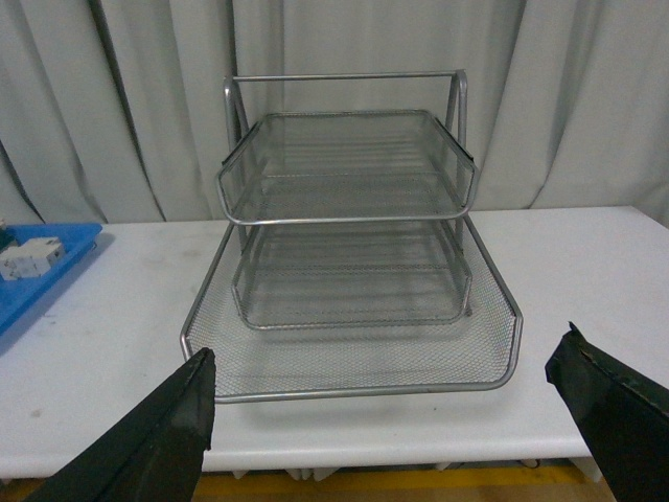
Q: Is the spot at (410, 91) located more distant from the camera compared to the spot at (453, 415)?
A: Yes.
Q: Seen from the camera, which is farther off, the spot at (603, 414) or the spot at (509, 40)?
A: spot at (509, 40)
Q: The spot at (236, 443) and the spot at (116, 377): which one is nearer to the camera?
A: spot at (236, 443)
Q: Taking 1 m as the threshold, is the spot at (295, 127) beyond it from the camera?
A: No.
Q: distance the spot at (410, 91) and the spot at (509, 40)
Give it in m.
A: 0.156
